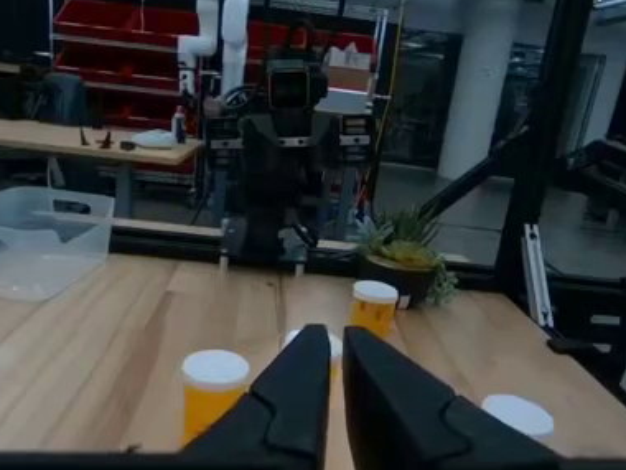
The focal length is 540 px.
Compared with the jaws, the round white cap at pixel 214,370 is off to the left.
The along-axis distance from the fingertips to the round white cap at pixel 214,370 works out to 21.8cm.
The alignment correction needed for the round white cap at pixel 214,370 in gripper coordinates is 6.5cm left and 13.7cm down.
